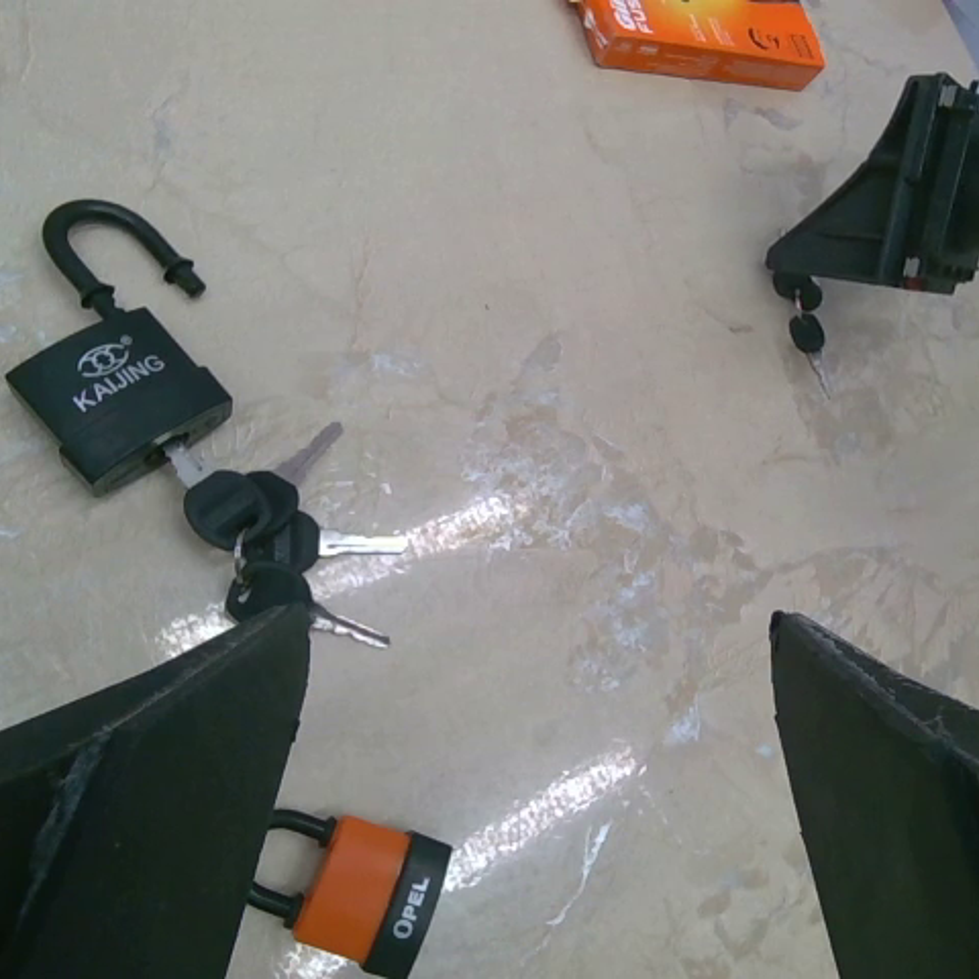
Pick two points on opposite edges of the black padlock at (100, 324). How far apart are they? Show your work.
True size ≈ 9.6 cm
Edge pixels: (41, 234), (180, 445)
Size in the image = √((180 - 41)² + (445 - 234)²) = 253 px
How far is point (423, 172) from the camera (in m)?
0.387
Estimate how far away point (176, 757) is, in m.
0.097
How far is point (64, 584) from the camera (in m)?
0.271
